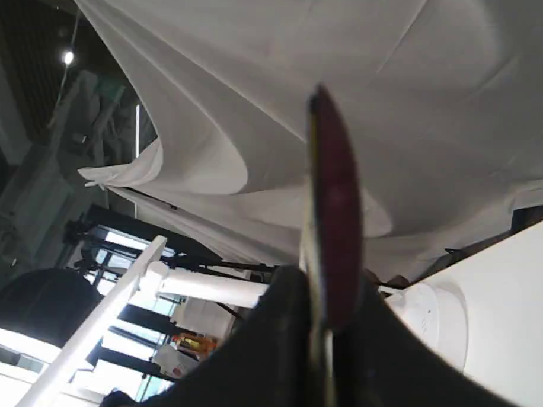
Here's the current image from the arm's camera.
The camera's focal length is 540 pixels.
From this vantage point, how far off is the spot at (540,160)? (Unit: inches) 64 inches
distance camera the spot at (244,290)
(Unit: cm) 56 centimeters
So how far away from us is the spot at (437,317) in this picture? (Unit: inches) 22 inches
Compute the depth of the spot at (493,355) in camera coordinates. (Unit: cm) 48 centimeters
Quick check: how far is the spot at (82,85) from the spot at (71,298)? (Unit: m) 3.25 meters
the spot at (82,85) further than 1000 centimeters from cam nope
